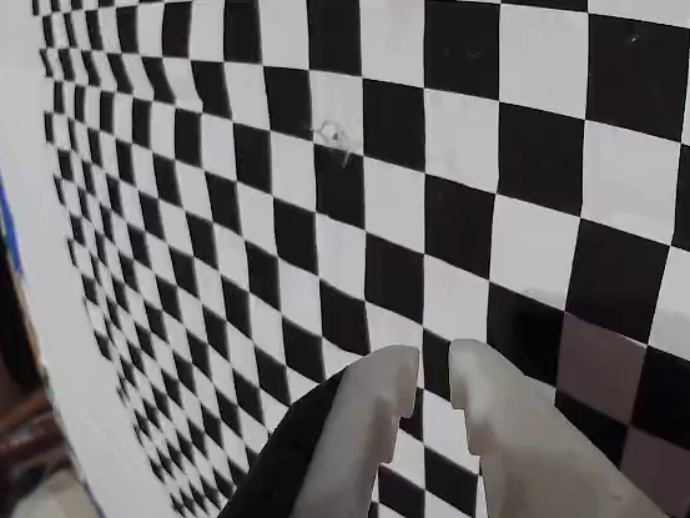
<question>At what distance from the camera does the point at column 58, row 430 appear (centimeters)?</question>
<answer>121.7 centimeters.</answer>
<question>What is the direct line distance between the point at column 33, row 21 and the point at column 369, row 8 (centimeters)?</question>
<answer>29.2 centimeters.</answer>
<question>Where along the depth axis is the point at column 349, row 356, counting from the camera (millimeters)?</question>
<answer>199 millimeters.</answer>
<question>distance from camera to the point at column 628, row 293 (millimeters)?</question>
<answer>123 millimeters.</answer>
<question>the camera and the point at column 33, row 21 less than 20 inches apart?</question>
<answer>Yes.</answer>
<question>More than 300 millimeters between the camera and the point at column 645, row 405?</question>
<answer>No.</answer>
